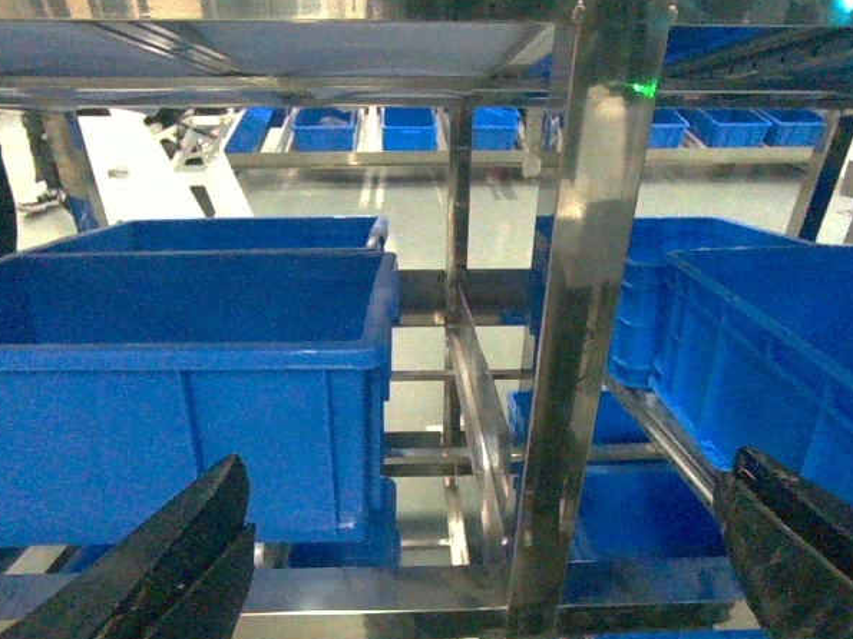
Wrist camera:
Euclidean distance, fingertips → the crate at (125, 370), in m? That's about 0.360 metres.
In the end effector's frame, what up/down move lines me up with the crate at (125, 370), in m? Move 0.149 metres down.
